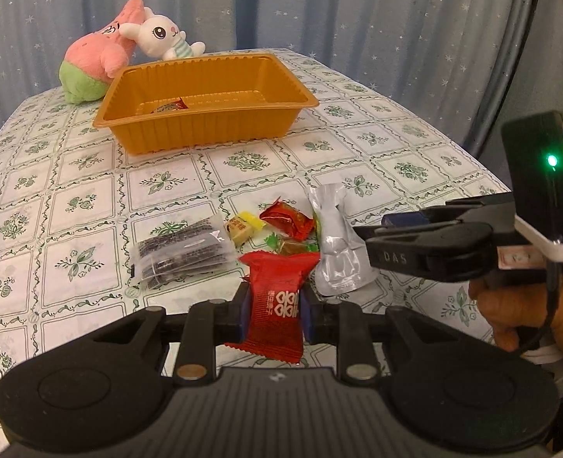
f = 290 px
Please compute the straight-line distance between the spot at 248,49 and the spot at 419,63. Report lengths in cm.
71.0
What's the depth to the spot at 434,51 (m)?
0.901
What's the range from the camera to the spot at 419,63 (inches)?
36.9
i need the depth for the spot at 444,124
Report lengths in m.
1.115
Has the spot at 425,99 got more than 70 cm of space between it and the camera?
yes
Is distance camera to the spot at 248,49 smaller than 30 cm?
no
